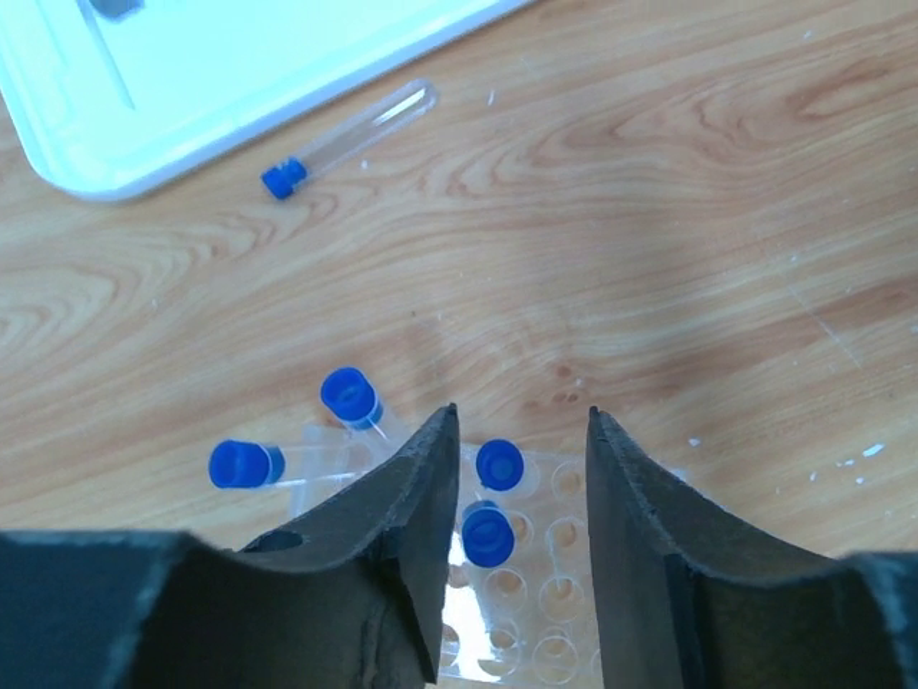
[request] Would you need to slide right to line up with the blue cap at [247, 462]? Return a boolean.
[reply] False
